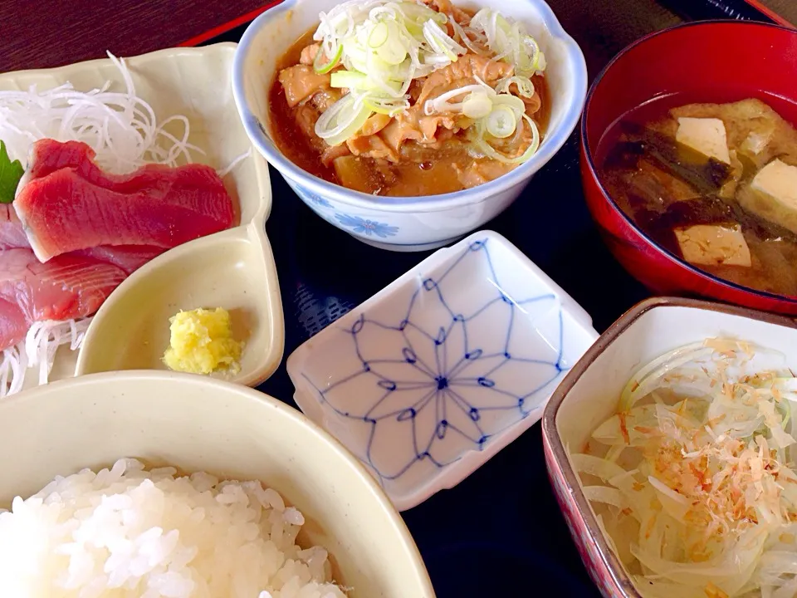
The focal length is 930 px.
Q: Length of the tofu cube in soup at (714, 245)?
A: 2.2 centimetres.
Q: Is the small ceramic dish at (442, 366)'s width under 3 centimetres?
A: No.
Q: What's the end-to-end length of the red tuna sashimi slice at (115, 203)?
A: 7.0 centimetres.
